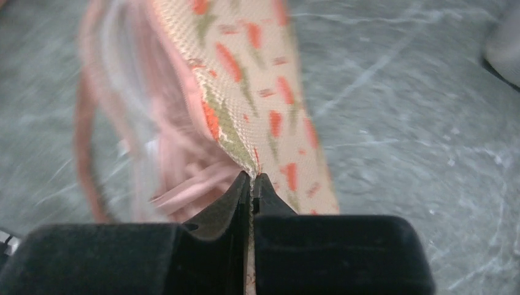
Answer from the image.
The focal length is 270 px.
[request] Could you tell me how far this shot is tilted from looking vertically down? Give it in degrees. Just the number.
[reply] 11
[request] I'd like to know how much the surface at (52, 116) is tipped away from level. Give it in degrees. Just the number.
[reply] 0
